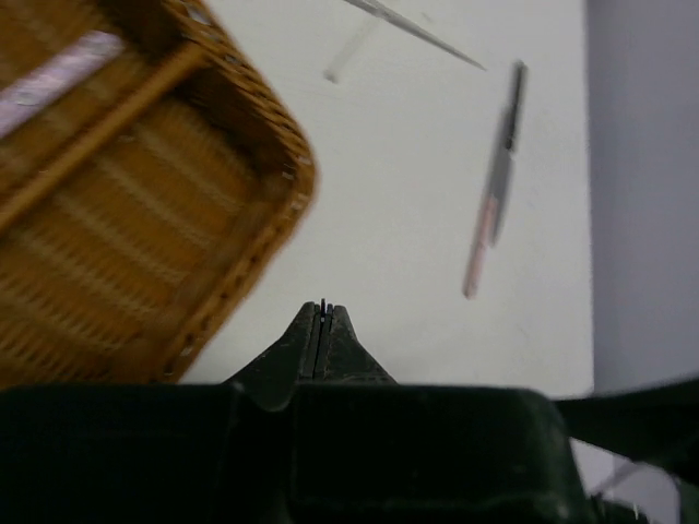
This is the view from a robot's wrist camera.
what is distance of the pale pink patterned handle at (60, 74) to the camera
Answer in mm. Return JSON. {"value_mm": 213}
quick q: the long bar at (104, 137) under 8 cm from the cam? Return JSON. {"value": false}
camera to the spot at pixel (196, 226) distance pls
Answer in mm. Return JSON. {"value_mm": 268}
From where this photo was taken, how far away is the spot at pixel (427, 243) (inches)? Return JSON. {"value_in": 16.6}
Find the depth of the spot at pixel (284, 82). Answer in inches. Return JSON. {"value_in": 12.4}
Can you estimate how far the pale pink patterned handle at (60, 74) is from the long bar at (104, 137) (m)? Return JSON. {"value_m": 0.059}
